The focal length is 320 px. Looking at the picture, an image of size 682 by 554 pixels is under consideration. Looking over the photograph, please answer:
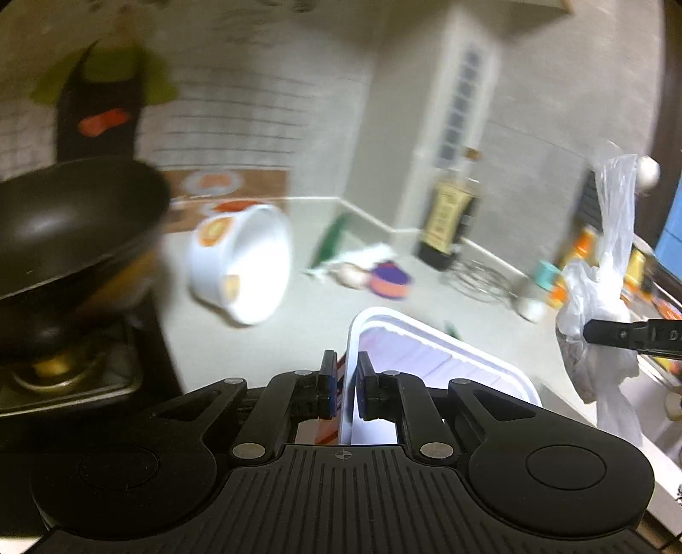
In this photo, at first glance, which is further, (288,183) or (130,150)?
(288,183)

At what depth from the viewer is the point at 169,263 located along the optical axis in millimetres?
472

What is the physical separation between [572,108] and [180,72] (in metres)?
0.753

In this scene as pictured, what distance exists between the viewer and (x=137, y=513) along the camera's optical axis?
0.036m

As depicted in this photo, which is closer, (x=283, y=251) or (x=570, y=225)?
(x=283, y=251)

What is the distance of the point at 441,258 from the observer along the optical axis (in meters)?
0.661

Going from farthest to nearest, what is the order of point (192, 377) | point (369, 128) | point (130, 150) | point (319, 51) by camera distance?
point (369, 128)
point (319, 51)
point (130, 150)
point (192, 377)

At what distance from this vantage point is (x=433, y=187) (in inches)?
25.70

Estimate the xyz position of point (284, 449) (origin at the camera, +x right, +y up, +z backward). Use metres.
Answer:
(-0.013, -0.037, -0.063)

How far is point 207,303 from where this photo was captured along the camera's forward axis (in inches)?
16.41

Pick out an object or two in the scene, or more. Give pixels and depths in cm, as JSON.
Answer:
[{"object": "white plastic tray", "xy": [448, 362], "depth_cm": 19.1}, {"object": "table", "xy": [324, 298], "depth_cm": 49.7}]

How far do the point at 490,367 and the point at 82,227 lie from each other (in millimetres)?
481

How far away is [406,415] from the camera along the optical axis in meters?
0.076

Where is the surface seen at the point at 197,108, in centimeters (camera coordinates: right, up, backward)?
(-25.8, 31.0, -46.5)

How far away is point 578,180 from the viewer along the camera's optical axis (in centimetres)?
49.3

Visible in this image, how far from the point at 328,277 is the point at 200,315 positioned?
236 mm

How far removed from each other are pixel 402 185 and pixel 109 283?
561mm

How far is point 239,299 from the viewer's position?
1.404 ft
